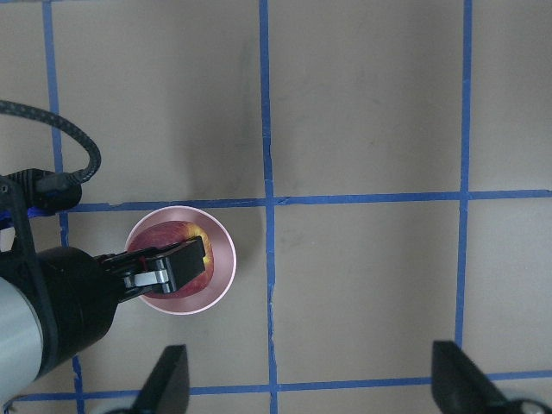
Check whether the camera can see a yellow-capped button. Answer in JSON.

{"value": false}

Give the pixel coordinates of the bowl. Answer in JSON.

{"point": [222, 259]}

